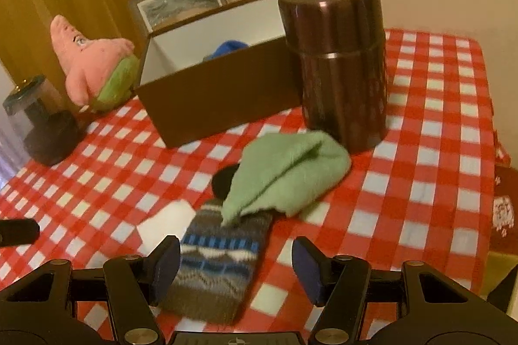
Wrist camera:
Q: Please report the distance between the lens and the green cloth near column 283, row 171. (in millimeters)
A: 335 mm
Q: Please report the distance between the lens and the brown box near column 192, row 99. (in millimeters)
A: 442 mm
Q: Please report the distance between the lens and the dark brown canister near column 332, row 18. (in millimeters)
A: 269 mm
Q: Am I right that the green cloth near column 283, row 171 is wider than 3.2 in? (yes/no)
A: yes
